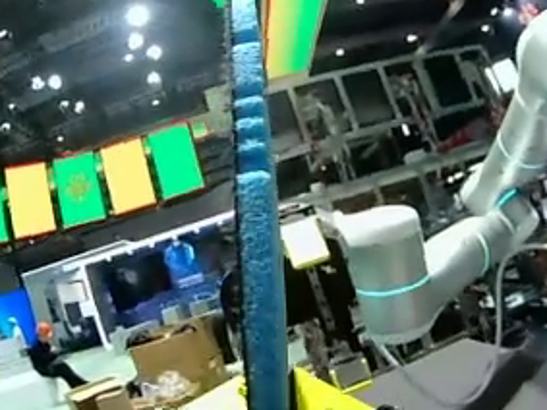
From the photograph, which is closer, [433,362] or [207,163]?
[433,362]

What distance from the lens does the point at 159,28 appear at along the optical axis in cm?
554.8

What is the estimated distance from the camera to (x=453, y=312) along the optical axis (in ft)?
8.362

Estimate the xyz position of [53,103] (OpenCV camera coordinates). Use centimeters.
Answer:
(-383.1, -178.4, 622.9)

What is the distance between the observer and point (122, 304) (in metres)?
6.360

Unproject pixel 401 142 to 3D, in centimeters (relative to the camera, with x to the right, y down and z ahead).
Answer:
(84.0, -42.2, 260.3)

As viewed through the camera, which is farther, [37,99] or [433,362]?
[37,99]

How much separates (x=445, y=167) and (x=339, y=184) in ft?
2.392

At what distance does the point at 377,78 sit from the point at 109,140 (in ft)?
20.252

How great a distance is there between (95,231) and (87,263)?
0.620m

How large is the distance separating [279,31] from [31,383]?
606.1 centimetres

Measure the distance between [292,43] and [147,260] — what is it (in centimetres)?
416.7

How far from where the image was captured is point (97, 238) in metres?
6.685

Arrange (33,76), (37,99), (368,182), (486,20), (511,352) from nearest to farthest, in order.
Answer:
(511,352) < (368,182) < (33,76) < (37,99) < (486,20)

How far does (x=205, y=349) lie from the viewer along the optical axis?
3329 millimetres

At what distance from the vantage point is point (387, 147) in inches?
103.86

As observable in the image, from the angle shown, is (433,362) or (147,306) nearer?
(433,362)

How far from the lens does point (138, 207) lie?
22.750 feet

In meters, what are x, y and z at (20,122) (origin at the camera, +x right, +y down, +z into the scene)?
(-4.508, -1.495, 6.180)

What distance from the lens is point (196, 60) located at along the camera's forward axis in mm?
6533

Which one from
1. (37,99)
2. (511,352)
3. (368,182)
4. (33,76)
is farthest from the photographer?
(37,99)

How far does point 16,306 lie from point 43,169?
98.70 inches

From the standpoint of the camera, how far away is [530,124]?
483mm
